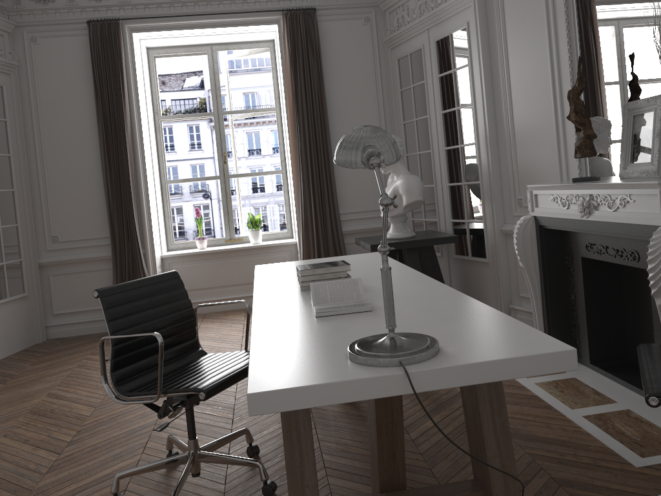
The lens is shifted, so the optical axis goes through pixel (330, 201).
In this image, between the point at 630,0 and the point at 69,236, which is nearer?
the point at 630,0

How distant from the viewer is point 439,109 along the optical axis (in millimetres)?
5256

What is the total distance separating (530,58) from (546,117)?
0.47m

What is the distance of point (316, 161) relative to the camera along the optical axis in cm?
591

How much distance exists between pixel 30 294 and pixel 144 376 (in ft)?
12.3

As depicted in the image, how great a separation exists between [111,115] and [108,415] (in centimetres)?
323

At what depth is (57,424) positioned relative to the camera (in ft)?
11.1

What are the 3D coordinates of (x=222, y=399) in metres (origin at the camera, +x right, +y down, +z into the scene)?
(-0.67, 1.23, 3.55)

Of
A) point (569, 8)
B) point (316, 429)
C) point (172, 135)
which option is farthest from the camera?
point (172, 135)

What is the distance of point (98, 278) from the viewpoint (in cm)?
580

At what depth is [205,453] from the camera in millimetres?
2461

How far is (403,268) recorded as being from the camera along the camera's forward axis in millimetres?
3275

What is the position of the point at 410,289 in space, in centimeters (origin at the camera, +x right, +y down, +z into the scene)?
(37, 40, 262)

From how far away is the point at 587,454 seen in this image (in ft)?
8.09

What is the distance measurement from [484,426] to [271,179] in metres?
7.88

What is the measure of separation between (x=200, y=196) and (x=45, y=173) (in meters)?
3.73

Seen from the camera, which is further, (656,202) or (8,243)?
(8,243)

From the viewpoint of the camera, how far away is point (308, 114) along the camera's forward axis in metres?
5.97

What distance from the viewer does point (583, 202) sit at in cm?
311

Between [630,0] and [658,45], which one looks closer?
[658,45]

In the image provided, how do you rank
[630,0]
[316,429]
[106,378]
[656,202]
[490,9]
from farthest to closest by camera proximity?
[490,9]
[630,0]
[316,429]
[656,202]
[106,378]

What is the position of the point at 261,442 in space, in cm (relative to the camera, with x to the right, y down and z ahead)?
(-35, 122, 288)

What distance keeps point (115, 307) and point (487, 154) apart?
327 cm
